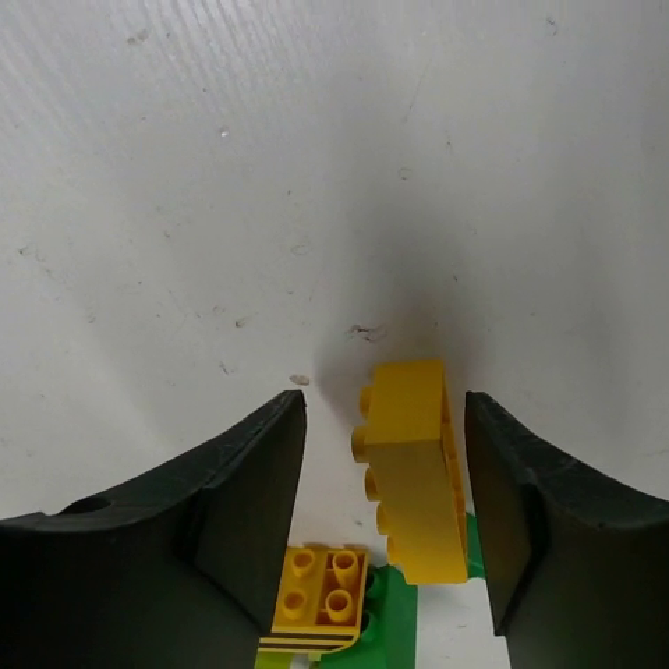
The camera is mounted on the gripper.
Distance to the camera of the yellow brick seen at 410,481, compared with the green brick seen at 396,602: closer.
Best lateral move for the gripper to clear the orange brick seen at 318,586: right.
Vertical direction of the green brick seen at 396,602 from the yellow brick seen at 410,481 in the frame: down
Measured along the camera's axes, the move that sends the yellow brick seen at 410,481 to where the orange brick seen at 318,586 is comes to 3.3cm to the left, 5.4cm down and 6.1cm forward.
